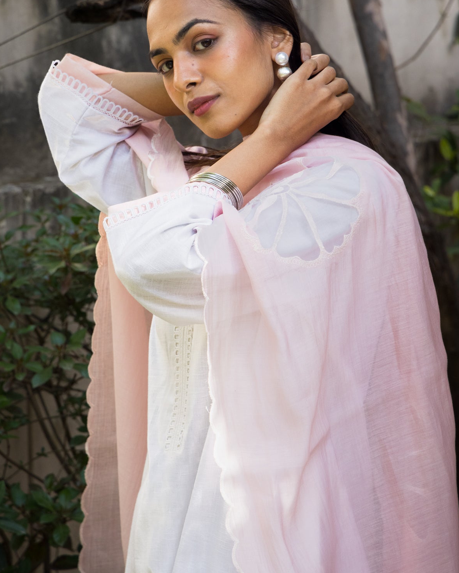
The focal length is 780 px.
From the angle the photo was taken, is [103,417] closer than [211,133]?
No

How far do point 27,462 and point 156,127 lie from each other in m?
1.41

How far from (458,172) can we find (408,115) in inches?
19.0

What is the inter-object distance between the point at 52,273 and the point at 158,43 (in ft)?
3.43

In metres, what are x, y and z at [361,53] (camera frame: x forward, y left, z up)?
(3.95, -0.67, 1.19)

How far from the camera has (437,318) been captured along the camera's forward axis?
1.55 meters

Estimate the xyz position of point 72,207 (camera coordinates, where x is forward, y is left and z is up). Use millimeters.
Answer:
(2594, 528, 267)

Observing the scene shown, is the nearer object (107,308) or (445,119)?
(107,308)

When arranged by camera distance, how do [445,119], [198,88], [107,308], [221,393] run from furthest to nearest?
[445,119] → [107,308] → [198,88] → [221,393]

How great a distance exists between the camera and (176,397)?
1.60 m

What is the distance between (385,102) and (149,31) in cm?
181

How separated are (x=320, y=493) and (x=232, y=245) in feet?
1.45

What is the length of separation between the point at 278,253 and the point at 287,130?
0.94ft

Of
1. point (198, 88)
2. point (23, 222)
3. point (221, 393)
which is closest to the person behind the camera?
point (221, 393)

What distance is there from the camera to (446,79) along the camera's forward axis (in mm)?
4206

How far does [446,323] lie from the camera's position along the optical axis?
10.1 ft

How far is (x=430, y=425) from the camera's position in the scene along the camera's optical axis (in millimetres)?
1454

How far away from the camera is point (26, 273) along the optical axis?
2461mm

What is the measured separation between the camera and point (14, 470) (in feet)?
9.00

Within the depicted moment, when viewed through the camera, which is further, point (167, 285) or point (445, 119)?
point (445, 119)

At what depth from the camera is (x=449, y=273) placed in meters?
2.96

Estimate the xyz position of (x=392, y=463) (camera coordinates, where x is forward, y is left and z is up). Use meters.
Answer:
(1.44, -0.29, -0.32)

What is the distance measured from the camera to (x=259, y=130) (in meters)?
1.44
